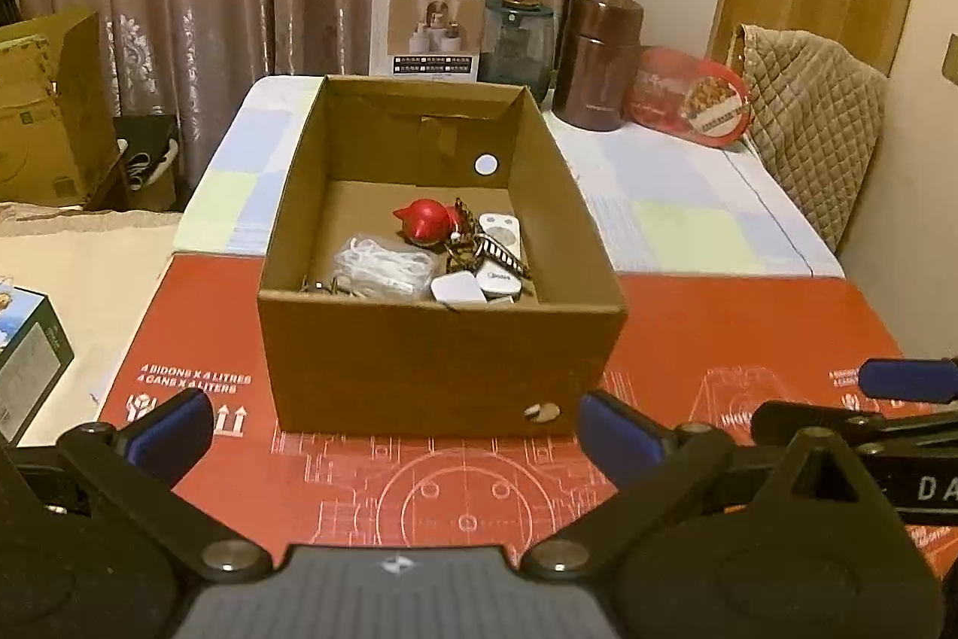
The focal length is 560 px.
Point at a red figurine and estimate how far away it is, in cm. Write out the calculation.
Pixel: (425, 219)
Opposite edges: (399, 232), (455, 214)
Apparent size = √((455 − 399)² + (232 − 214)²) = 59 px
True size ≈ 5.6 cm
Distance = focal length × true size / apparent size = 560 × 5.6 / 59 = 53.2 cm
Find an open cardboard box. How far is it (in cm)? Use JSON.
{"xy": [443, 357], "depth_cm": 32.4}
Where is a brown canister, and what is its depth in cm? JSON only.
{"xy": [600, 62], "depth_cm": 72.6}
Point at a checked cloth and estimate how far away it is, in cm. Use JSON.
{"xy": [674, 223], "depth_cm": 60.9}
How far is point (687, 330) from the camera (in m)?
0.47
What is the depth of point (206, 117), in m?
1.78
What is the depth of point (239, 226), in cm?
56.3
